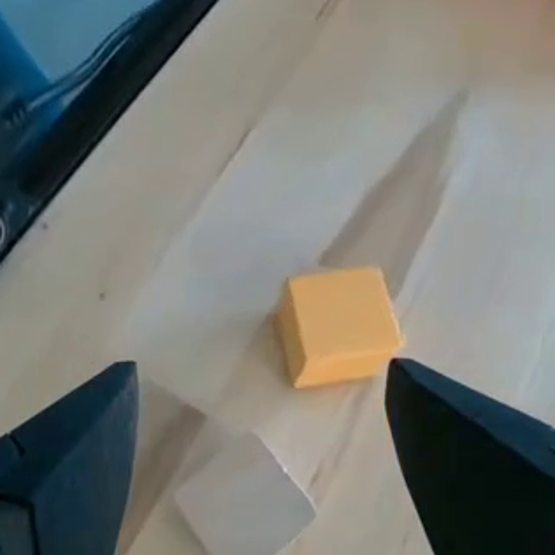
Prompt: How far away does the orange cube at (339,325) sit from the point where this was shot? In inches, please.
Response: Approximately 6.8 inches.

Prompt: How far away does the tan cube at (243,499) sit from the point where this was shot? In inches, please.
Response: Approximately 5.9 inches.

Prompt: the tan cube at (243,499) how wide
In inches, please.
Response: Approximately 1.1 inches.

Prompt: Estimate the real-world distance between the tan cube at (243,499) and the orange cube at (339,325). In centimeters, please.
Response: Approximately 5.9 centimeters.

